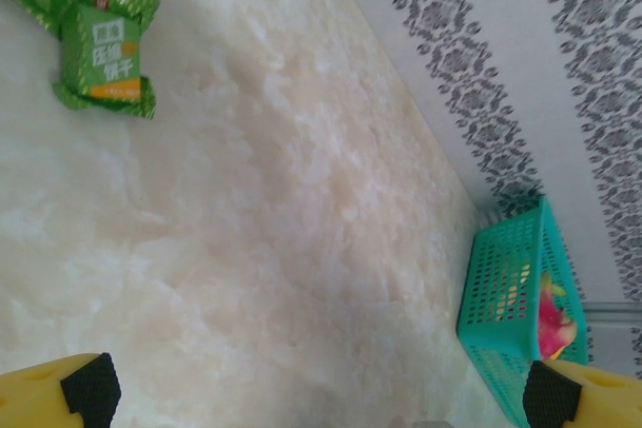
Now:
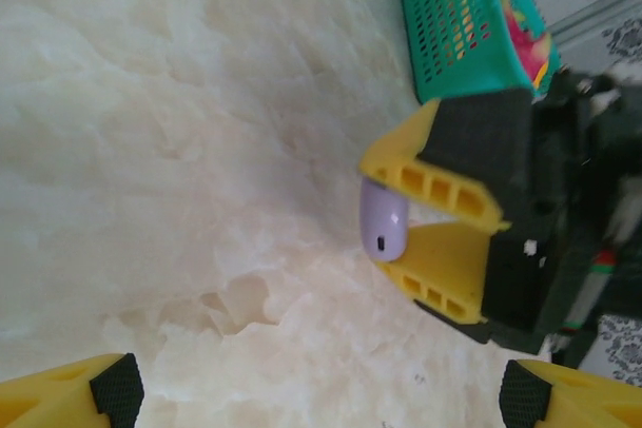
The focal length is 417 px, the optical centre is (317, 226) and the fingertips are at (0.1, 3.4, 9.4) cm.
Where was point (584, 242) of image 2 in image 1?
out of view
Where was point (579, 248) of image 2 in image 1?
out of view
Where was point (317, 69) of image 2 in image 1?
[394, 297]
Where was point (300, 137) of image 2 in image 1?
[365, 346]
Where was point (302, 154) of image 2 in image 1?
[361, 359]
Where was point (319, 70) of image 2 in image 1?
[395, 298]
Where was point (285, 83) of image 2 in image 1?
[370, 305]
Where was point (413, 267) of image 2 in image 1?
out of view
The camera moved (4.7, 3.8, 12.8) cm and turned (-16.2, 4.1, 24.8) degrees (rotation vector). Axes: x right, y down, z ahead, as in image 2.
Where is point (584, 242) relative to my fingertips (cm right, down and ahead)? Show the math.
Match in image 1: out of view, so can't triangulate
Depth by eye: about 13.2 cm
Right of the camera = (x - centre x) * depth / focal length = (584 - 317) * 13.2 / 417 = 8.5 cm
Down from the camera = (y - centre y) * depth / focal length = (242 - 226) * 13.2 / 417 = 0.5 cm
Offset = (right, down, depth) - fingertips = (8.5, 0.5, 13.2) - (0.1, 3.4, 9.4) = (8.4, -2.9, 3.8) cm
If I closed now, would that point be between the fingertips? no
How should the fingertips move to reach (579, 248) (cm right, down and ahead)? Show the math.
Match in image 1: out of view, so can't triangulate
Depth by eye: about 13.1 cm
Right of the camera = (x - centre x) * depth / focal length = (579 - 317) * 13.1 / 417 = 8.2 cm
Down from the camera = (y - centre y) * depth / focal length = (248 - 226) * 13.1 / 417 = 0.7 cm
Offset = (right, down, depth) - fingertips = (8.2, 0.7, 13.1) - (0.1, 3.4, 9.4) = (8.1, -2.7, 3.7) cm
If I closed now, would that point be between the fingertips? no
